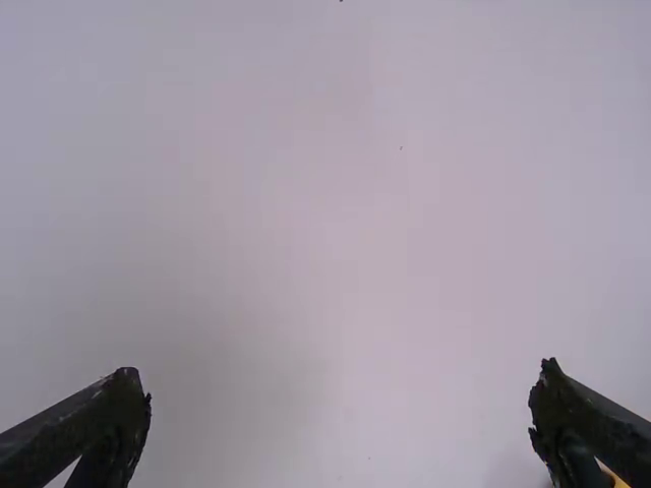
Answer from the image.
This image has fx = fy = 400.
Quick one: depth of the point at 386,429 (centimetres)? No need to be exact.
In camera coordinates, the point at 386,429 has a depth of 23 centimetres.
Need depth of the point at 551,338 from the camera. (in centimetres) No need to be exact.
The camera sees the point at 551,338 at a depth of 26 centimetres.
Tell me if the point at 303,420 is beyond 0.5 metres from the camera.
No
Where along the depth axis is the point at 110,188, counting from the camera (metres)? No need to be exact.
The point at 110,188 lies at roughly 0.22 metres from the camera.
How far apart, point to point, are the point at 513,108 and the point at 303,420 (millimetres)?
As the crow flies, the point at 513,108 to the point at 303,420 is 265 millimetres.
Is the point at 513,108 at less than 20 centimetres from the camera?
No
